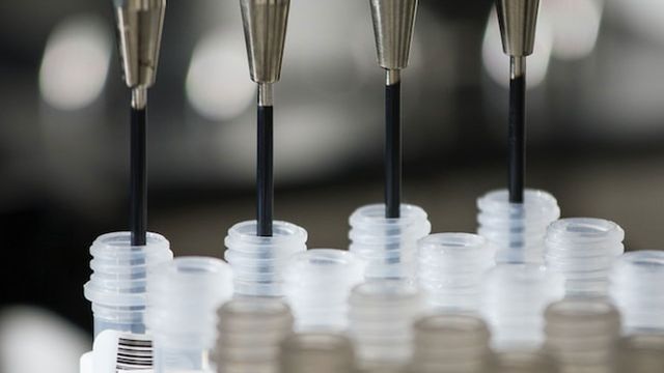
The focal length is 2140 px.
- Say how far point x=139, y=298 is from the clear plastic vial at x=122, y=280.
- 3 millimetres
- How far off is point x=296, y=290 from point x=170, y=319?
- 15 millimetres
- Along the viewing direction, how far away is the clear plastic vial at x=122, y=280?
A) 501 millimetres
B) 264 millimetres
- B
